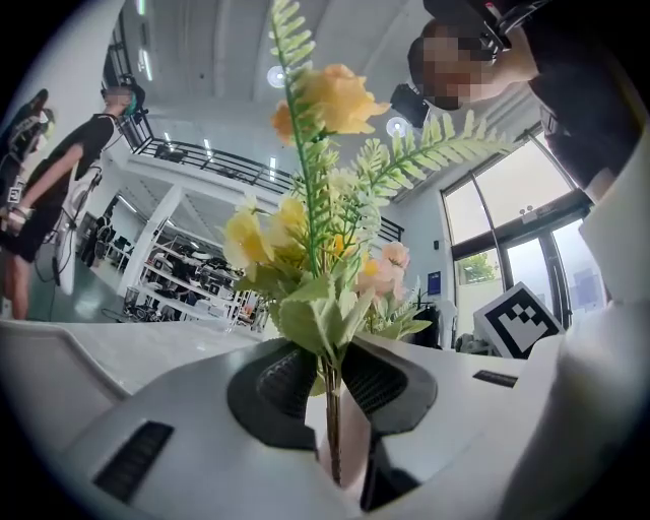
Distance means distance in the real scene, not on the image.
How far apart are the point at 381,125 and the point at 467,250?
357.2cm

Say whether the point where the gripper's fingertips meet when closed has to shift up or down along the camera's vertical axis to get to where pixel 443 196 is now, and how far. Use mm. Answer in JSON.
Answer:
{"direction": "up", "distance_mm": 1540}

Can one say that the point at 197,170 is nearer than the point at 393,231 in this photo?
Yes

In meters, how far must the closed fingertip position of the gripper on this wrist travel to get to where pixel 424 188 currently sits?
4.520

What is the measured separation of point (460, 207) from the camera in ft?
8.560

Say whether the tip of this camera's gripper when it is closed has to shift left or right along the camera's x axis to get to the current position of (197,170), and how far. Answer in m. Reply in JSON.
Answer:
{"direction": "left", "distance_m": 2.363}

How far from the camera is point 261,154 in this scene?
457.7 cm

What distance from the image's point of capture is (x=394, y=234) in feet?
12.013

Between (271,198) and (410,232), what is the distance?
10.502ft

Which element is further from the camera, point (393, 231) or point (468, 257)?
point (393, 231)

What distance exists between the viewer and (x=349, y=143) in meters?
3.737

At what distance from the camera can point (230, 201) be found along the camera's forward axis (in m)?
2.277

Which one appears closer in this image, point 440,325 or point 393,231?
point 440,325

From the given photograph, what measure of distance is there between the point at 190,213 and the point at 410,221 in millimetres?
5669

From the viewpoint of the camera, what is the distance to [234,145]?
4.150 meters

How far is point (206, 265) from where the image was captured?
2.007m

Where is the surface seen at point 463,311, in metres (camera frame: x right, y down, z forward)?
(2.322, 0.893, 1.990)

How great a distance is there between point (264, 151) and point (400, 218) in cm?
496.6

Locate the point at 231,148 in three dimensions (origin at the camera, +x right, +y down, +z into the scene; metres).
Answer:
(-3.382, -3.927, 4.258)

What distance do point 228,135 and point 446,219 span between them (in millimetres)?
6767

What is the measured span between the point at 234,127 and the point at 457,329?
24.643 ft

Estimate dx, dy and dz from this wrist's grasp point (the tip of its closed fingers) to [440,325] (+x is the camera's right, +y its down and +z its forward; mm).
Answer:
(1650, 921, 1704)

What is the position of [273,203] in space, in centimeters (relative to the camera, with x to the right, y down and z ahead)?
(-89.7, -94.8, 248.3)

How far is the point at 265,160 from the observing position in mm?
4821

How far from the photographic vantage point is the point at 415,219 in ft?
11.094
